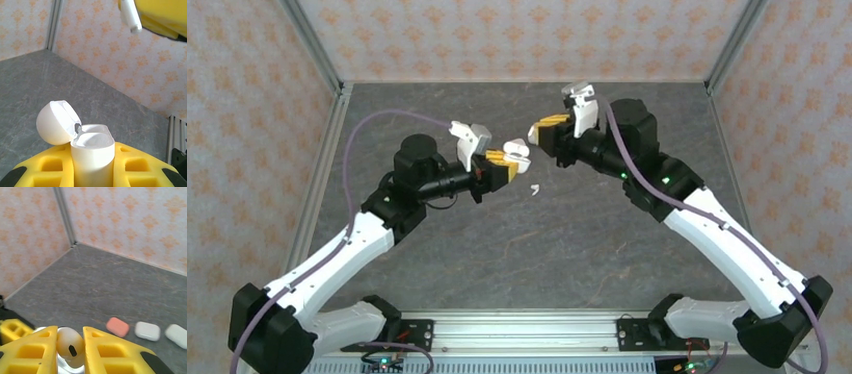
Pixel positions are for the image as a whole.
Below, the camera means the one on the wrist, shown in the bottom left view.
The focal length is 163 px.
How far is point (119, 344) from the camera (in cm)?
7.0
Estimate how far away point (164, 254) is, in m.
0.584
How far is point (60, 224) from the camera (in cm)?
86.5
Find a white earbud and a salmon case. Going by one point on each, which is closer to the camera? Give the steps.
White earbud: pixel (70, 346), depth ≈ 8.4 cm
Salmon case: pixel (118, 327), depth ≈ 45.3 cm
Compare the depths: 8.4 < 45.3
Closer: white earbud
